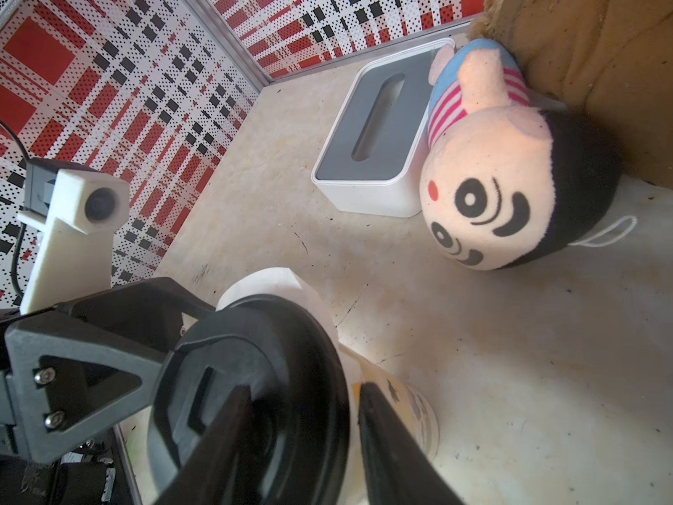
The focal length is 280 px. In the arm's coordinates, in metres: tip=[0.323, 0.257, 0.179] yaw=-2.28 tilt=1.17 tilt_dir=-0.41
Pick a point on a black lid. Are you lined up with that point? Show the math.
Black lid: at (262, 346)
Going straight down, the gripper lands at: (304, 409)
Gap right in the picture ≈ -0.011 m
Gap up in the picture ≈ 0.019 m
Picture right, in the arm's axes = (cos(yaw), sin(yaw)) = (cos(-2.28), sin(-2.28)) = (-0.651, -0.759)
Picture up, in the arm's axes = (-sin(yaw), cos(yaw)) = (0.759, -0.651)
Move = gap right · picture right + gap up · picture up = -0.011 · (-0.651, -0.759) + 0.019 · (0.759, -0.651) = (0.022, -0.004) m
Goal = tip + move = (0.323, 0.257) + (0.022, -0.004) = (0.345, 0.253) m
Length of the move = √(0.022² + (-0.004)²) = 0.022 m
Lined up (within 0.02 m)? 0.022 ≥ 0.02, so no
